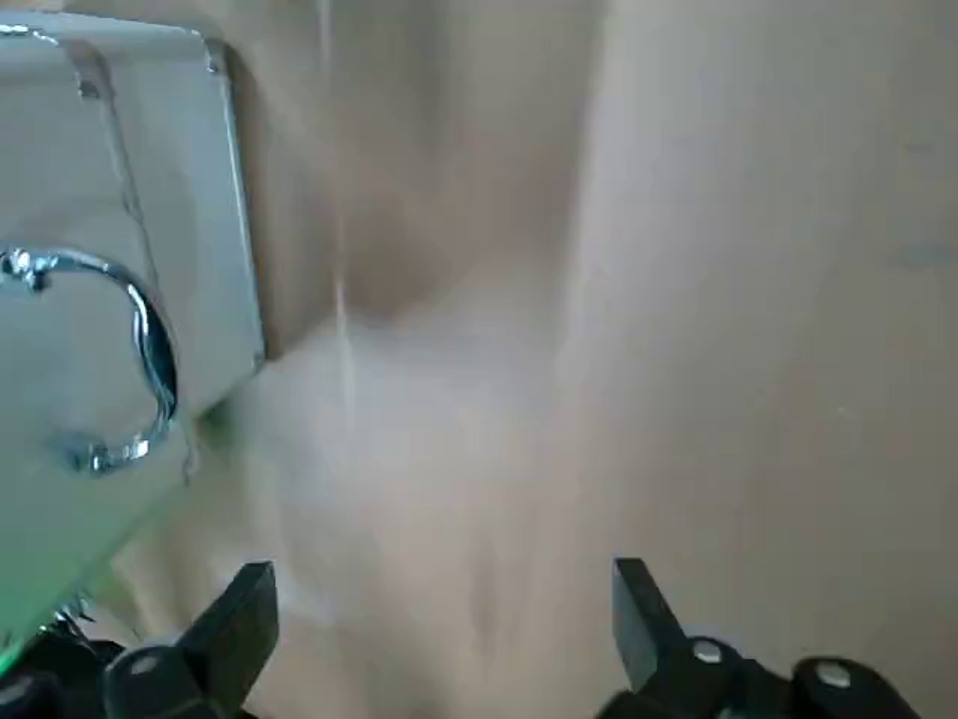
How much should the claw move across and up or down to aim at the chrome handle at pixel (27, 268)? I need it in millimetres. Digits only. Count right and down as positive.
[-197, -84]
